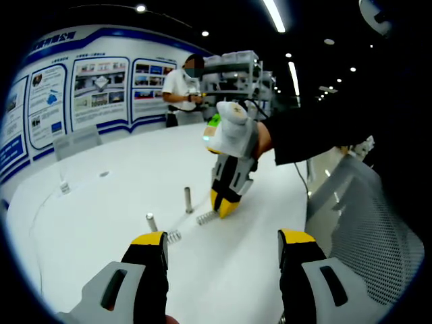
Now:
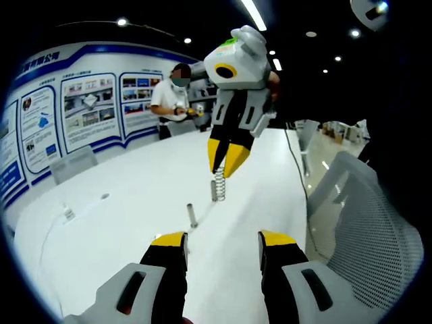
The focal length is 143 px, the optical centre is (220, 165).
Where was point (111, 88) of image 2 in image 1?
[123, 72]
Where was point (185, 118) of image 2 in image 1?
[194, 109]
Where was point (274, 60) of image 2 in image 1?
[289, 63]
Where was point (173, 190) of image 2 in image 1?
[173, 175]
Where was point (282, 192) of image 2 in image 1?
[283, 190]
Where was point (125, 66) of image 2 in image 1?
[140, 52]
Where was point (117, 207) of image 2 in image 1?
[114, 186]
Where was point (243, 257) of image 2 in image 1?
[236, 250]
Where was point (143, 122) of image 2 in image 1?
[151, 109]
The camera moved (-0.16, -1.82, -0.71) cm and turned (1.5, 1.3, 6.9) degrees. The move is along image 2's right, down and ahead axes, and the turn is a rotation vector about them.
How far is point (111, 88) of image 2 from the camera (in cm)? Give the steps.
In image 1: (123, 72)
Lens distortion: too large to triangulate
Depth by eye ≈ 143.0 cm
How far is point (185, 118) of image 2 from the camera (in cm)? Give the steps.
In image 1: (194, 109)
Lens distortion: small
With the camera's turn undone = (194, 109) rotated by (-1.5, -1.3, -6.9) degrees = (185, 117)
Parallax in y = 117 − 118 = -1 px, too small to triangulate
Depth by eye ≈ 156.9 cm
